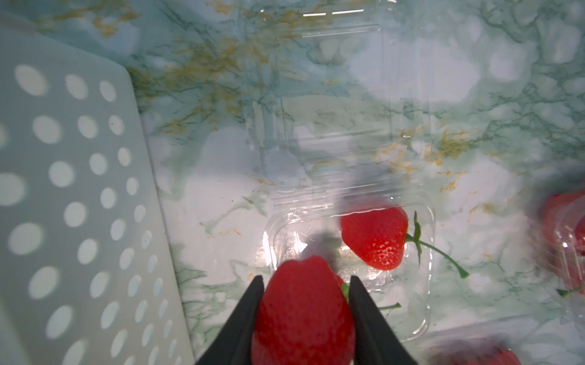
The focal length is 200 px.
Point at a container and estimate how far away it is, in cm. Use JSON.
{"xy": [336, 65], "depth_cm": 12.7}
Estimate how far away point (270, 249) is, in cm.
15.6
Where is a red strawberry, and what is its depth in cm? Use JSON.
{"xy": [303, 331], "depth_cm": 6.8}
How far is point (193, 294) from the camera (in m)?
0.156
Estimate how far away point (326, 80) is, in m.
0.128
